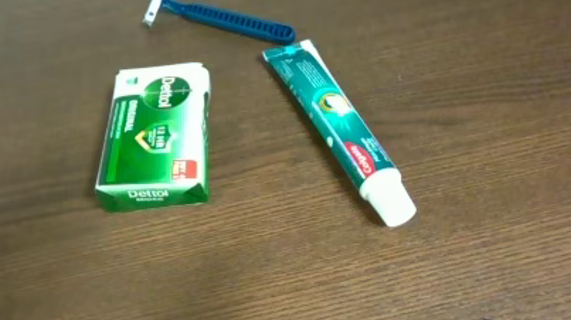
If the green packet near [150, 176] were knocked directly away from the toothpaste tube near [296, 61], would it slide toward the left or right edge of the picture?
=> left
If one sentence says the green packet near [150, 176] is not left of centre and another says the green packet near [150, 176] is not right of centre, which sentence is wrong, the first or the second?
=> the first
